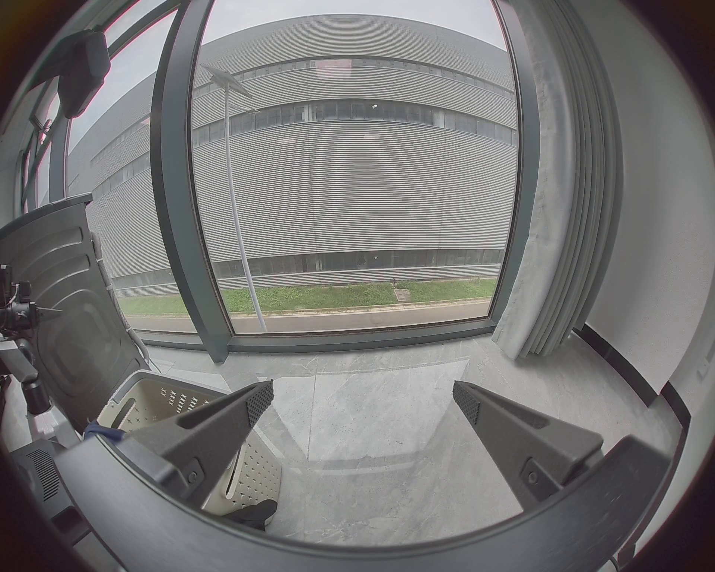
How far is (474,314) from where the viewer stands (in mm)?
995

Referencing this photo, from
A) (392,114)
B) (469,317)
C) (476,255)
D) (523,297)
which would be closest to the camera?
(392,114)

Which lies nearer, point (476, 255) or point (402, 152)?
point (402, 152)

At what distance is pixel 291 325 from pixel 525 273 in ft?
3.539

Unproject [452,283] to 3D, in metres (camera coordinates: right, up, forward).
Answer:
(0.464, 0.010, 0.896)

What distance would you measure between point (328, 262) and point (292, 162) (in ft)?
1.365

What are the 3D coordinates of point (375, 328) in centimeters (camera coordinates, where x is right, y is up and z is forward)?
(8.6, -21.3, 95.9)

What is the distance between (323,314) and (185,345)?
81.9 centimetres

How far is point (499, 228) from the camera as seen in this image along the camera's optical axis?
788 mm

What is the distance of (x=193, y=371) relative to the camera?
0.723 m

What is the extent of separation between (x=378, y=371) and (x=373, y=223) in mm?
611

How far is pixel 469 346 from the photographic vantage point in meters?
0.872

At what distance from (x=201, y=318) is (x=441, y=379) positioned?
3.412ft

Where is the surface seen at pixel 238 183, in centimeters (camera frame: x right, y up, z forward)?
(-45.8, 39.5, 62.0)

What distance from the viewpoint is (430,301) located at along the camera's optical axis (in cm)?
92.7

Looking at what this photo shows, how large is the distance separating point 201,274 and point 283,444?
2.396 ft

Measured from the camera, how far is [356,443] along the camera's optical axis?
506 mm

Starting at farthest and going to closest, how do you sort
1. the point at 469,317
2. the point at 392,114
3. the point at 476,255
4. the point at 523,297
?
the point at 469,317
the point at 476,255
the point at 523,297
the point at 392,114

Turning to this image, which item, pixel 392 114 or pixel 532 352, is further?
pixel 532 352

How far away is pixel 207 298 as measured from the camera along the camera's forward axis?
2.391ft

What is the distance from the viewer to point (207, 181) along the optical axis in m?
0.594

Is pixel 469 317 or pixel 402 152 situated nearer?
pixel 402 152

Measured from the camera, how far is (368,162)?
25.16 inches
